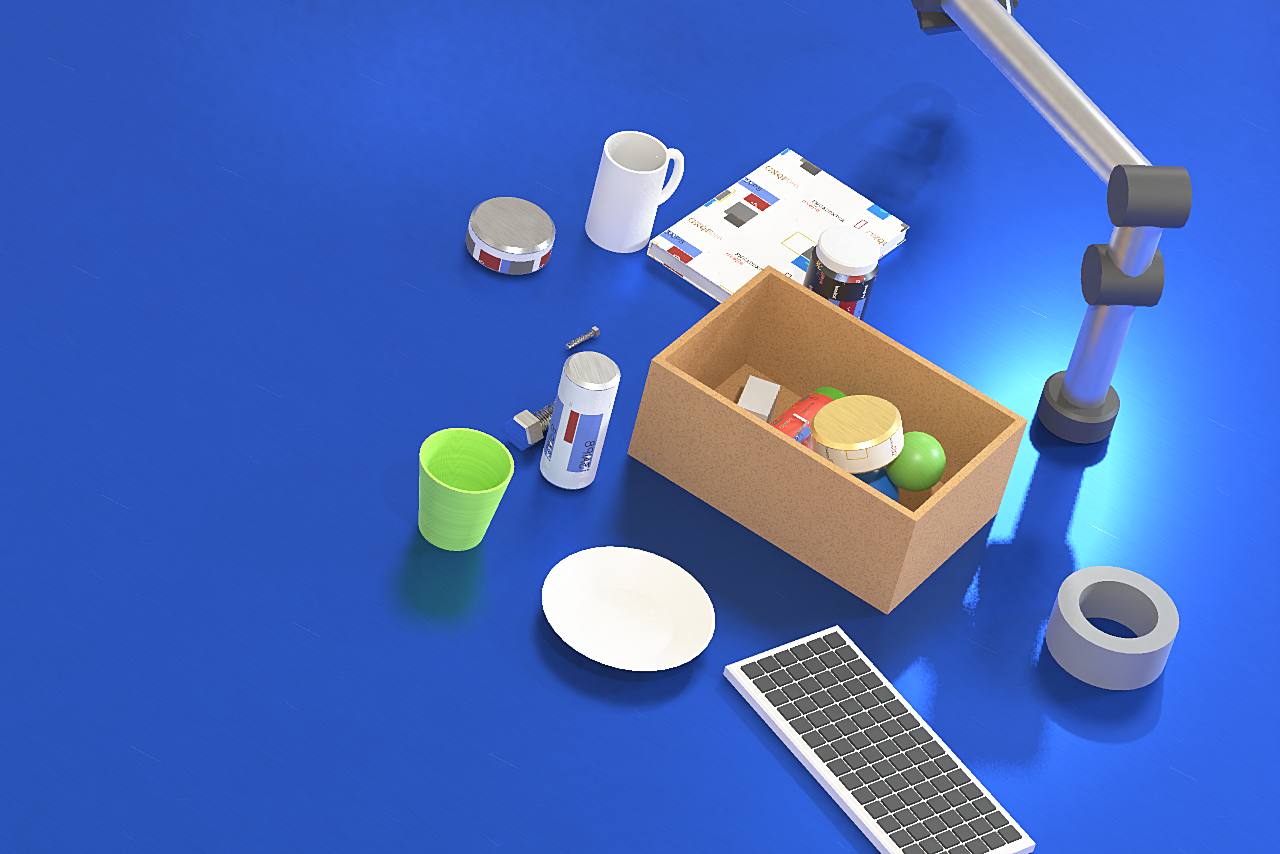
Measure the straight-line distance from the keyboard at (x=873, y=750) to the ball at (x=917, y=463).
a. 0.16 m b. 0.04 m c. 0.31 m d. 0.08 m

c

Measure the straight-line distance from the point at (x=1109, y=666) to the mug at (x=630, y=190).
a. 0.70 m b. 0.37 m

a

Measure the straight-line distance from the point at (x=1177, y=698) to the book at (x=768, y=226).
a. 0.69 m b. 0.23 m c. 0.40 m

a

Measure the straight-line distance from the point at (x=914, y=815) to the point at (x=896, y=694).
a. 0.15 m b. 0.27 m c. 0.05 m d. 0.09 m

a

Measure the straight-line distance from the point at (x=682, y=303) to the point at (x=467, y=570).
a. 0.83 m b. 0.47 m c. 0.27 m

b

